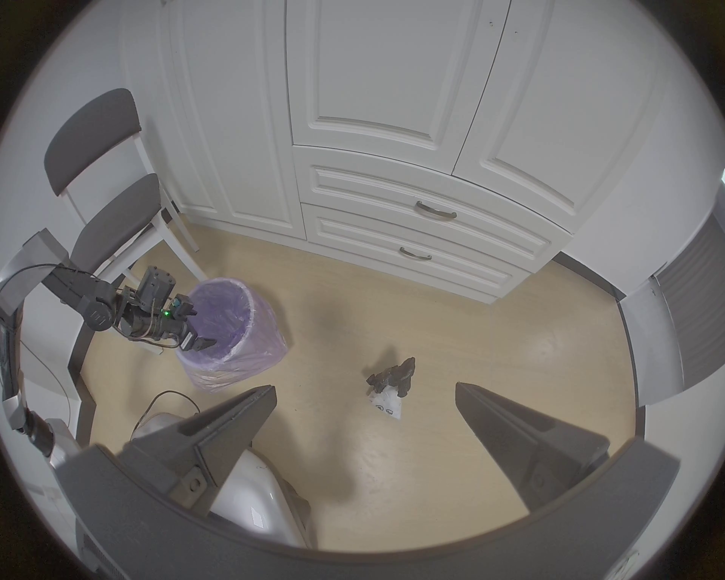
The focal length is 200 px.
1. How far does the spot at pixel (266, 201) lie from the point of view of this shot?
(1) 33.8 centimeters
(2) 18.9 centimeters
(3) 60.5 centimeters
(3) 60.5 centimeters
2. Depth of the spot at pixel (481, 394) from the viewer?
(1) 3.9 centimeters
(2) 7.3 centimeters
(2) 7.3 centimeters
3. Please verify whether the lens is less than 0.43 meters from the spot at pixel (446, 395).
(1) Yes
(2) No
(2) No
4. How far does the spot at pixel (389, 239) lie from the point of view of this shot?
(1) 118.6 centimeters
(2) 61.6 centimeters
(2) 61.6 centimeters
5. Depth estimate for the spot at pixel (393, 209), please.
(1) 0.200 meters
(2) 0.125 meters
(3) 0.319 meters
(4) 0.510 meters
(4) 0.510 meters
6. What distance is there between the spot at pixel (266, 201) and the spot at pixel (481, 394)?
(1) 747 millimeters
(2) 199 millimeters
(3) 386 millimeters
(1) 747 millimeters
